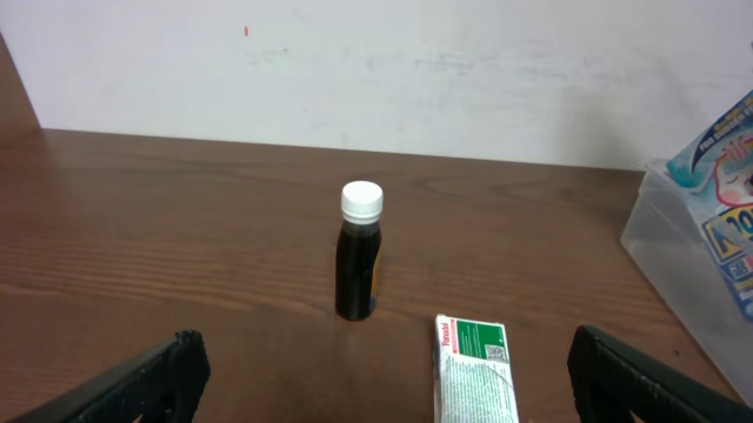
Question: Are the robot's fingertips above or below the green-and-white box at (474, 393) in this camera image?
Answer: above

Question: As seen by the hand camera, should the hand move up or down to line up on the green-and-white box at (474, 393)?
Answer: down

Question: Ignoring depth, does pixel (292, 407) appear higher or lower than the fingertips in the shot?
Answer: lower

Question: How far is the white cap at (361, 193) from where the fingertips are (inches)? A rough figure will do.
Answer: 7

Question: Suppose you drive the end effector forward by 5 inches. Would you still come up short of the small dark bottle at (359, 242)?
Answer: yes

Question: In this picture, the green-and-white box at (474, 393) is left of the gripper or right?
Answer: right

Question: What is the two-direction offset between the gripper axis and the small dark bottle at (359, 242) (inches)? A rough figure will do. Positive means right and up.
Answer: [-1, -3]

